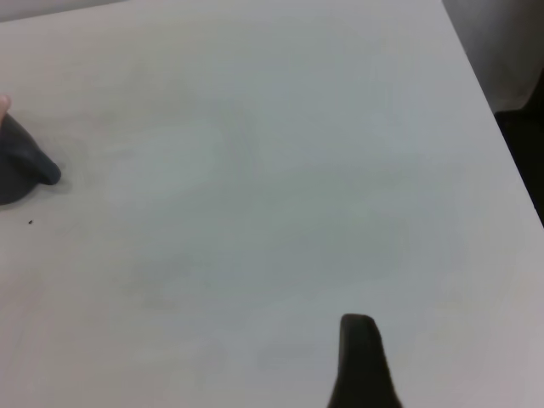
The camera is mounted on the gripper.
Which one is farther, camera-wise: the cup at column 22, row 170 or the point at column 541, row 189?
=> The point at column 541, row 189
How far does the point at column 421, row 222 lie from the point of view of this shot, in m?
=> Approx. 0.510 m
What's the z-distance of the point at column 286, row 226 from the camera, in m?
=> Approx. 0.520 m
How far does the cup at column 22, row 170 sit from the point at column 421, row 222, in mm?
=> Approx. 406 mm
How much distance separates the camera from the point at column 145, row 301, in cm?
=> Approx. 49.2 cm
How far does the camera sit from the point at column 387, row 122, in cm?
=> Approx. 57.4 cm
